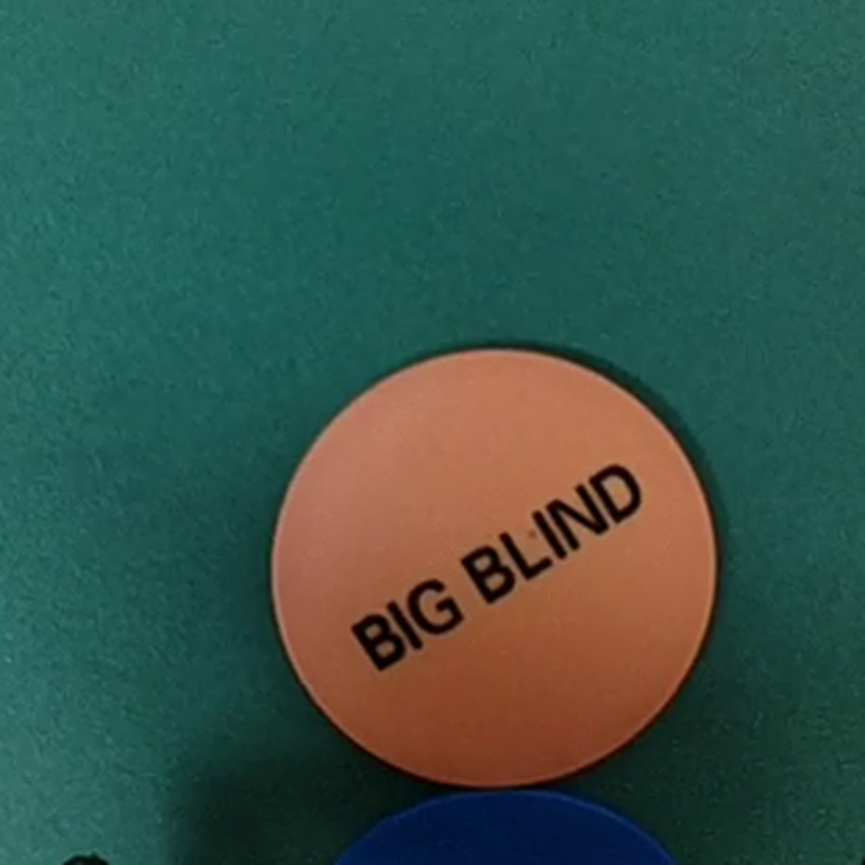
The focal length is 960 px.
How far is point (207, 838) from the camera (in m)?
0.106
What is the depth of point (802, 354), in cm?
10.7
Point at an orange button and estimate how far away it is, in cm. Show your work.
Location: (496, 543)
Opposite edges: (273, 568), (716, 568)
Span in pixels = 716 - 273 = 443 px
True span ≈ 4.9 cm
Distance = focal length * true span / span in pixels = 960 * 4.9 / 443 = 10.6 cm
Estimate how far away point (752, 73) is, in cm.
10.6
